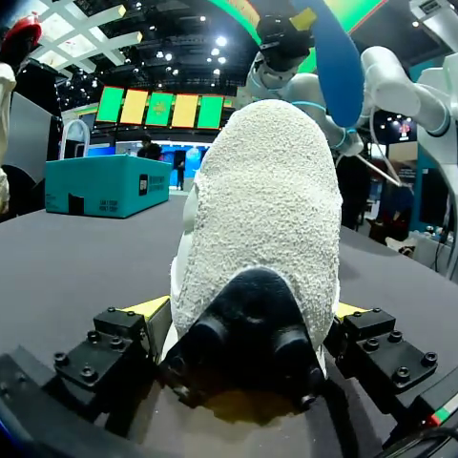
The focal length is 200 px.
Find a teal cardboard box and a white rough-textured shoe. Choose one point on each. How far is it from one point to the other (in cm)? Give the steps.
Teal cardboard box: at (114, 186), depth ≈ 35.8 cm
White rough-textured shoe: at (262, 205), depth ≈ 6.3 cm
Gap across the image ≈ 31.7 cm
Depth gap = 35.8 − 6.3 = 29.5 cm
Straight-line distance = √(gap across the image² + depth gap²) = √(31.7² + 29.5²) = 43.3 cm
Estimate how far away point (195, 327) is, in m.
0.052
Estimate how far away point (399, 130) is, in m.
3.263
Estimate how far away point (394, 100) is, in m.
0.335
